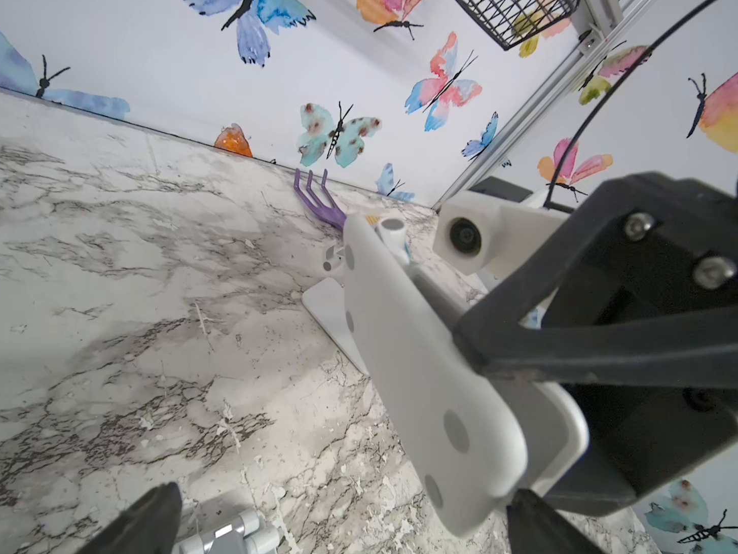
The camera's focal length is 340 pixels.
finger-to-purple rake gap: 17.3 in
